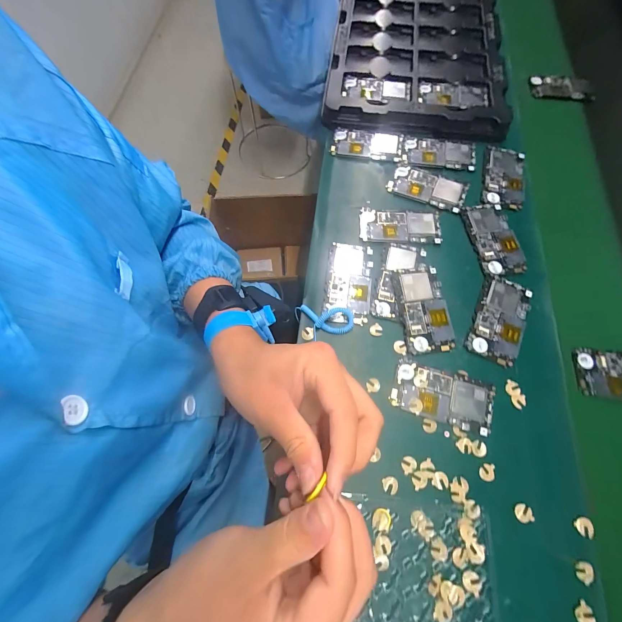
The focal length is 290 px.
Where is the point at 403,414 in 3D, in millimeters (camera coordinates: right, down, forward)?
(118, 132, 368)

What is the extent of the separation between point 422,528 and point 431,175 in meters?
0.51

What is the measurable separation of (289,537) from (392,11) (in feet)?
3.18

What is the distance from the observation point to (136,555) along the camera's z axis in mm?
258

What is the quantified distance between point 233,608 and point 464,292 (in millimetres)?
420

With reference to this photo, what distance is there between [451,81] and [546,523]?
729 millimetres

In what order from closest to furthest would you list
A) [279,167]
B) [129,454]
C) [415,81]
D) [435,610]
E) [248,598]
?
[248,598], [129,454], [435,610], [415,81], [279,167]

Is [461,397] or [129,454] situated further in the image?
[461,397]

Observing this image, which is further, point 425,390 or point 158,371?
point 425,390

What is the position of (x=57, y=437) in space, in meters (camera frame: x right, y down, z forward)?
(-0.162, 0.081, 0.184)

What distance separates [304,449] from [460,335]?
0.30 metres

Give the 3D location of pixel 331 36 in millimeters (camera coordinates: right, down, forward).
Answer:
(60, -808, 850)

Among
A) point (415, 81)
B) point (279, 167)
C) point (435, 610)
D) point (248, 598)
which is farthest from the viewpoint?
point (279, 167)

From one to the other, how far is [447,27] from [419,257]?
0.57 meters

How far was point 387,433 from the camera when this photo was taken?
0.36 meters

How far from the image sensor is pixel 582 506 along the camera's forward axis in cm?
33.4

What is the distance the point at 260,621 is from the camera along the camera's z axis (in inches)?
5.87

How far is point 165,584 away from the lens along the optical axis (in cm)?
17.1

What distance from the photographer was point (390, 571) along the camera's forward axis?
31.0cm

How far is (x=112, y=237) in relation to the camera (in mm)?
225

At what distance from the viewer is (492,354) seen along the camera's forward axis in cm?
39.0

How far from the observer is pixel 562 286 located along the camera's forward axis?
2.791 feet

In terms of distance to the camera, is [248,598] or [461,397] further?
[461,397]
